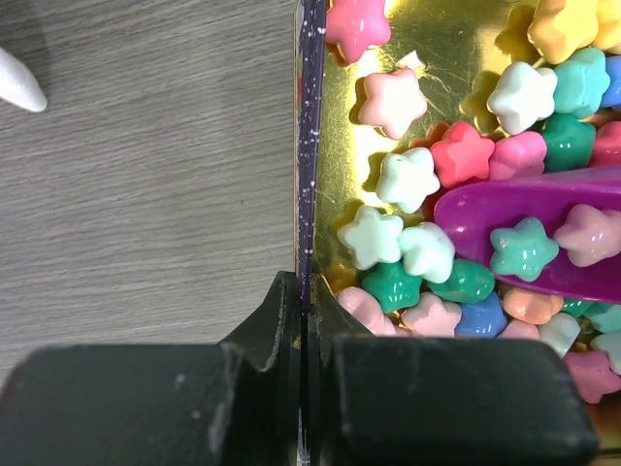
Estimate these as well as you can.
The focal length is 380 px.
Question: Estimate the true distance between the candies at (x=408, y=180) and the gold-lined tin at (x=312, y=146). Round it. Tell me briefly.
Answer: The distance is about 7 centimeters.

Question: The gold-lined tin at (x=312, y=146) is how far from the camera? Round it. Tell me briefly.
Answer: Roughly 10 centimeters from the viewpoint.

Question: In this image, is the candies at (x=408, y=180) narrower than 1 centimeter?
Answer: no

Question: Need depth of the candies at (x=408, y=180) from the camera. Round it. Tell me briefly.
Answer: 15 centimeters, roughly.

